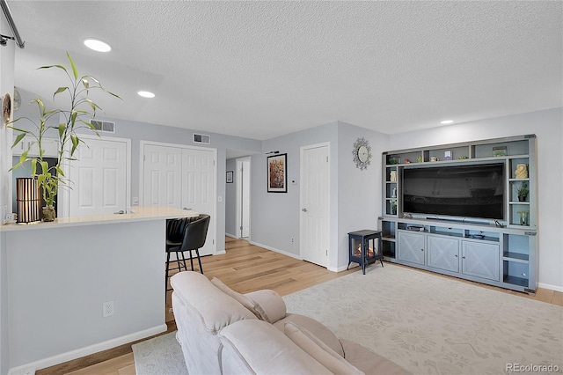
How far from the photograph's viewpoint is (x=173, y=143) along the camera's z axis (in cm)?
470

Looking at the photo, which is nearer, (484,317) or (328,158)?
(484,317)

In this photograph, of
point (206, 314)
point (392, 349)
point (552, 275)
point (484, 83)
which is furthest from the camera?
point (552, 275)

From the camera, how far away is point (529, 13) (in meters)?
1.65

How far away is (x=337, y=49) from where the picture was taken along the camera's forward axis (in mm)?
2082

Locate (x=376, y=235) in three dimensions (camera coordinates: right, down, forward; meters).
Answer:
(1.58, 0.80, 4.38)

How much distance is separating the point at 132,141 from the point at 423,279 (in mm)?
5031

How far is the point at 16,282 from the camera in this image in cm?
184

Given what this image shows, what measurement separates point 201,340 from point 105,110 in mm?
3852

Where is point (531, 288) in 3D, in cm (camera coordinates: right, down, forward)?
(321, 129, 337)

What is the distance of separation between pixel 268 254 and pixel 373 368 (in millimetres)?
4108

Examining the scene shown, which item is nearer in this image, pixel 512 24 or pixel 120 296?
pixel 512 24

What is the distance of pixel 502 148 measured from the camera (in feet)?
13.0

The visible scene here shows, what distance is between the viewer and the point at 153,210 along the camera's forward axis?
278 centimetres

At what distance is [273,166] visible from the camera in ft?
18.3

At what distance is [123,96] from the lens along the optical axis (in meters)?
3.13

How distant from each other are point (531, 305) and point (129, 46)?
483 cm

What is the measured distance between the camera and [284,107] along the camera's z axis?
3566 mm

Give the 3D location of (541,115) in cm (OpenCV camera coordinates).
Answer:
(359, -99, 362)

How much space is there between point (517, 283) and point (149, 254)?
4.56 m

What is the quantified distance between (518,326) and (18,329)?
4.25 meters

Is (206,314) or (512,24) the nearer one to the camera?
(206,314)

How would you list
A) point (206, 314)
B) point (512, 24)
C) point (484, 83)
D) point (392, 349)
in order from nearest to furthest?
1. point (206, 314)
2. point (512, 24)
3. point (392, 349)
4. point (484, 83)
